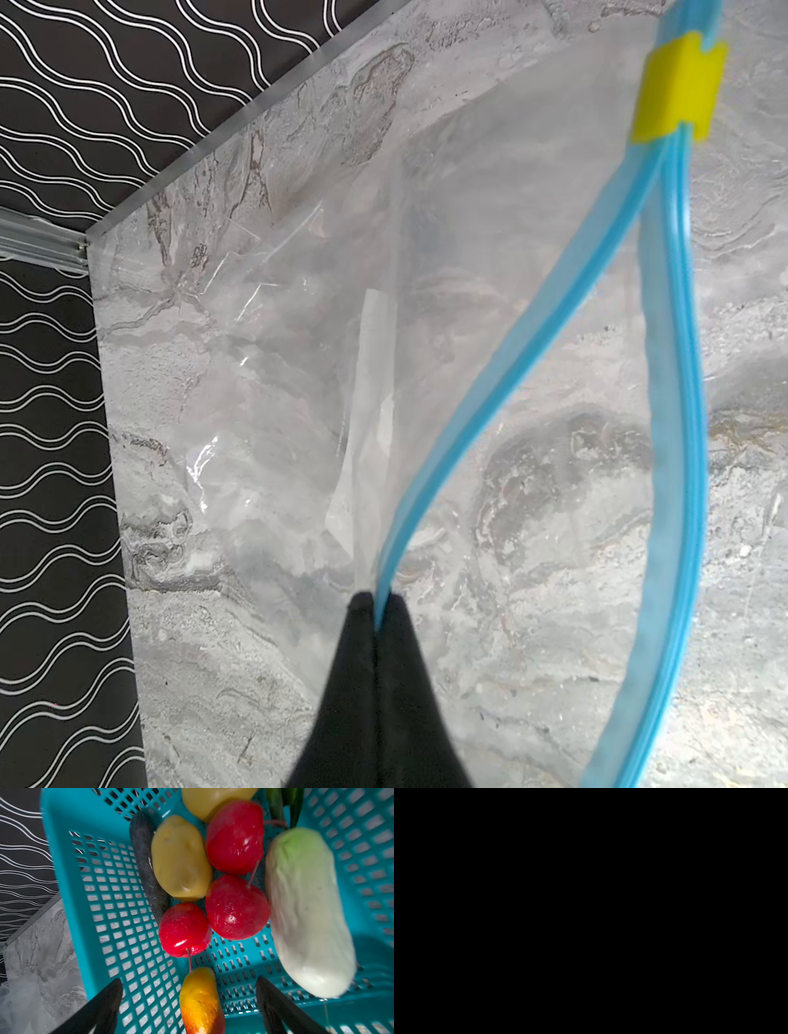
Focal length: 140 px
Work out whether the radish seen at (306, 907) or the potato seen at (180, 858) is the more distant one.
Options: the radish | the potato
the potato

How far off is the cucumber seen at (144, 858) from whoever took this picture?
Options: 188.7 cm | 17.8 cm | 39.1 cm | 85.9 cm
17.8 cm

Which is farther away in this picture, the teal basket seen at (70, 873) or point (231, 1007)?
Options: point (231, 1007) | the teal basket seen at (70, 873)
point (231, 1007)

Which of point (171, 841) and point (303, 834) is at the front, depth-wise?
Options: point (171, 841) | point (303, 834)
point (303, 834)

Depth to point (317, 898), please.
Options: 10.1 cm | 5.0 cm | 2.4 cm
10.1 cm

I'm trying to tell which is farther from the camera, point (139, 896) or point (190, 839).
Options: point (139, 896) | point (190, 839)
point (139, 896)

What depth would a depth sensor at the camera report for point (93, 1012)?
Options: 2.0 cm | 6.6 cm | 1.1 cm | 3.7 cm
6.6 cm

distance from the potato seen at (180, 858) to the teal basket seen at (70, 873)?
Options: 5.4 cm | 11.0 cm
11.0 cm

